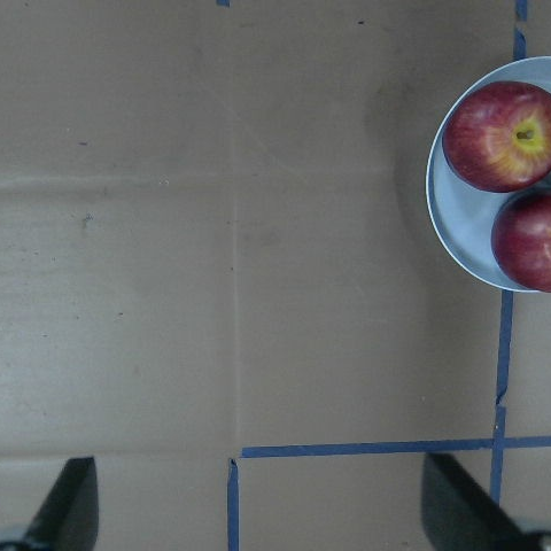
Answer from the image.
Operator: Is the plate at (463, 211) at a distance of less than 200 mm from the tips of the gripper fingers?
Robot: No
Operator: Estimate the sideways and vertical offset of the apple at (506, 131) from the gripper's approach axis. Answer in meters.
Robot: 0.186 m right / 0.136 m up
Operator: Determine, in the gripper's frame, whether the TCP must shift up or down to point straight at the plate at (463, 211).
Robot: Up
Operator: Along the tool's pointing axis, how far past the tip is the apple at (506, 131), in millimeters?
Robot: 224 mm
